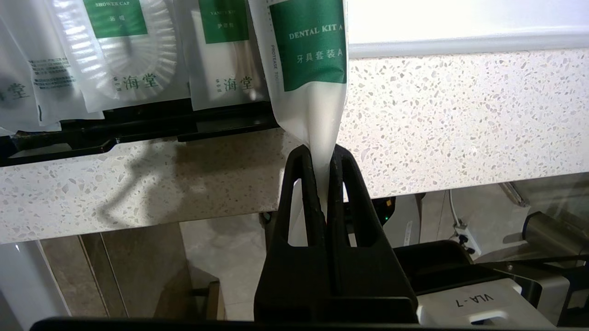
Input: Compute the depth of the surface at (414, 160) in camera coordinates.
A) 486 mm
B) 278 mm
Output: B
Input: The surface at (91, 292) or the surface at (256, 140), which one's closer?
A) the surface at (91, 292)
B) the surface at (256, 140)
Output: B
Input: How much is the distance from the surface at (435, 212) to the surface at (72, 279)?
A) 2203 mm
B) 1369 mm
Output: B
Input: Of the surface at (72, 279) and the surface at (435, 212), which is a longer way from the camera?
A) the surface at (435, 212)
B) the surface at (72, 279)
Output: A
Input: Find the depth of the surface at (19, 261).
A) 1337 mm
B) 810 mm
C) 490 mm
Output: C
Input: What's the length of the vector from the surface at (19, 261) to the surface at (256, 140)?
A) 220 mm
B) 521 mm
C) 339 mm
Output: B
Input: Less than 320 mm between the lens and the surface at (46, 144)?
A) No
B) Yes
Output: B
Input: The surface at (414, 160) from the surface at (46, 144), distance?
A) 289 mm
B) 459 mm
Output: A
